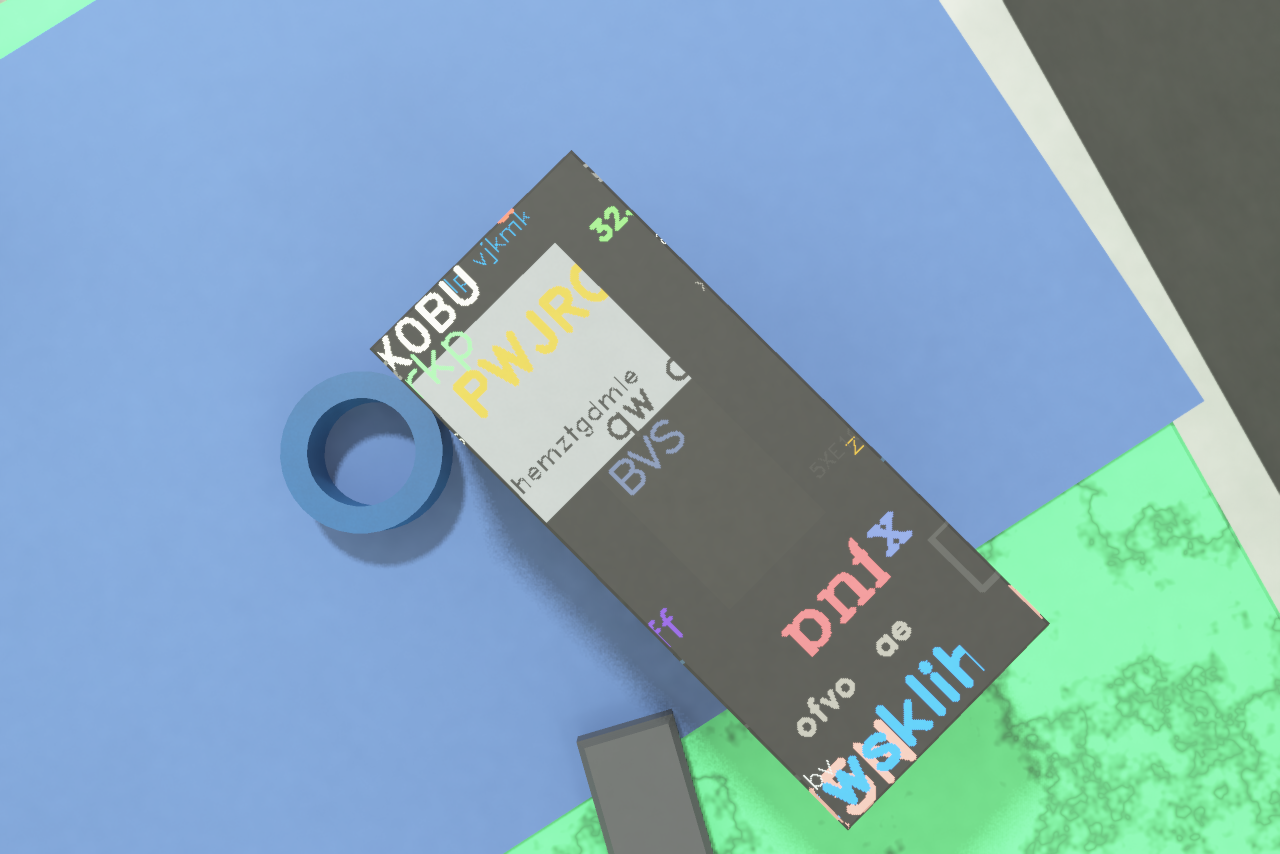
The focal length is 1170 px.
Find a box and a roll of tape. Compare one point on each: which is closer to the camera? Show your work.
Box: pixel (710, 489), depth ≈ 27.0 cm
Roll of tape: pixel (311, 453), depth ≈ 34.9 cm
Depths: 27.0 < 34.9
Closer to the camera: box
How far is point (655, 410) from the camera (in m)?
0.27
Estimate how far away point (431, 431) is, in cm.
34.5
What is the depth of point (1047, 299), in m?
0.36
